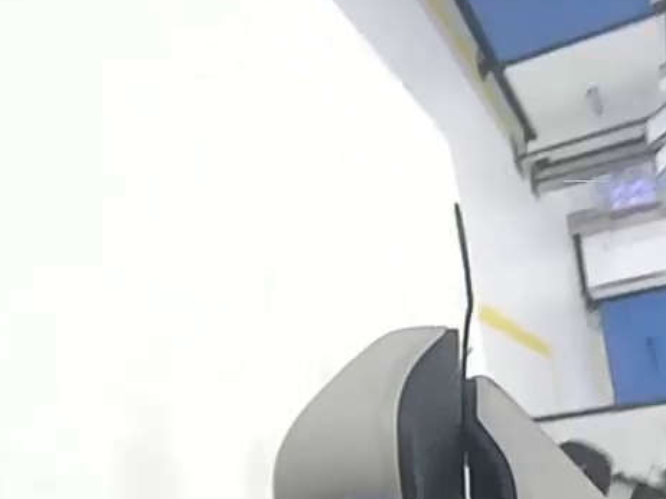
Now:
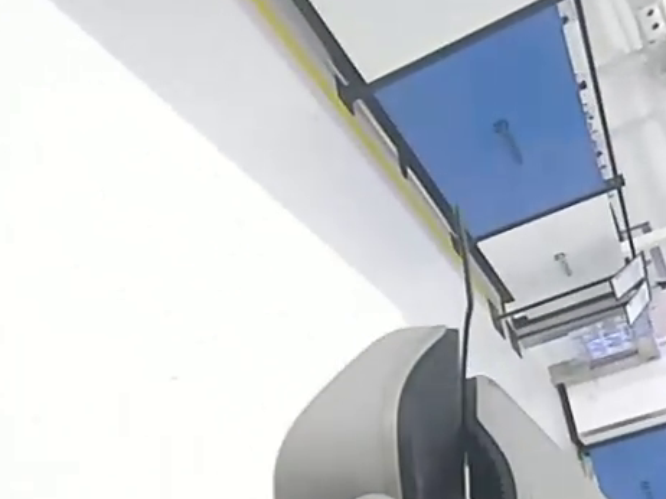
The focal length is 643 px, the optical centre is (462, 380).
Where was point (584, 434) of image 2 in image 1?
[595, 289]
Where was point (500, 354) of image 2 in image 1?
[518, 201]
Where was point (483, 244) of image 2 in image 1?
[511, 70]
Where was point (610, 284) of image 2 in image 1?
[643, 127]
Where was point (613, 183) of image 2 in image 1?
[661, 6]
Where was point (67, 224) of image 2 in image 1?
out of view
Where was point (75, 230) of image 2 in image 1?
[123, 4]
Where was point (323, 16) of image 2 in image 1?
out of view
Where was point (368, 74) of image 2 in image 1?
out of view
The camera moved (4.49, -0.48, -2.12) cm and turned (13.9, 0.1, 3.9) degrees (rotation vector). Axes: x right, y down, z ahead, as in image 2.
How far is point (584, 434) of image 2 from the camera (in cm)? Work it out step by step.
Same point in image 1: (595, 289)
Lens distortion: small
With the camera's turn undone = (595, 289) rotated by (-13.9, -0.1, -3.9) degrees = (592, 437)
Disparity in x = 592 − 584 = 8 px, too small to triangulate
Depth ≈ 459.3 cm
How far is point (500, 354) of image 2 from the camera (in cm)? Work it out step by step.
Same point in image 1: (518, 201)
Lens distortion: small
With the camera's turn undone = (518, 201) rotated by (-13.9, -0.1, -3.9) degrees = (508, 358)
Disparity in x = 508 − 500 = 8 px, too small to triangulate
Depth ≈ 385.3 cm
